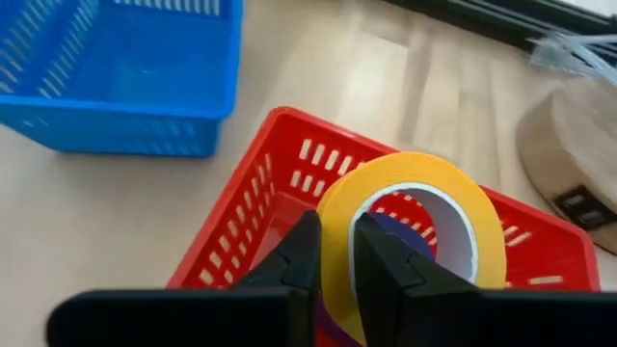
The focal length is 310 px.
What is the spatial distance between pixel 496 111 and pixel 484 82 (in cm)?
3.1

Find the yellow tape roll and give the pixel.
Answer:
(416,235)

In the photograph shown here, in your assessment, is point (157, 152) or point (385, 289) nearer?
point (385, 289)

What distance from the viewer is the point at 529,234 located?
0.468ft

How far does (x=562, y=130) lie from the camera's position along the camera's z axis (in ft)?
0.66

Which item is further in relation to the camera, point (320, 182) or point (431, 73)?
point (431, 73)

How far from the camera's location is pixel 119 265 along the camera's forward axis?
14.8cm

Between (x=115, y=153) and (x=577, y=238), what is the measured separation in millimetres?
228

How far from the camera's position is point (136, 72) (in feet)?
0.67

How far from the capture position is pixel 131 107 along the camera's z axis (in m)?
0.13

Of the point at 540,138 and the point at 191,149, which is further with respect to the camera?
the point at 540,138

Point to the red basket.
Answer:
(258, 210)

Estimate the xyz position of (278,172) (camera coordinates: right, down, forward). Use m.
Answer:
(-0.015, -0.001, 0.163)

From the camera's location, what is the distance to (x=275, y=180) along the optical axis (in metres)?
0.17

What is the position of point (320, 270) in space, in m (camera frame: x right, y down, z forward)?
(0.004, 0.027, 0.087)

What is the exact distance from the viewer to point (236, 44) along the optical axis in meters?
0.15

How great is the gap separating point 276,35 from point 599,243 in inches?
10.42

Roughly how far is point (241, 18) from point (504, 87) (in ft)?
0.74

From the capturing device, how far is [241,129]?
0.20m
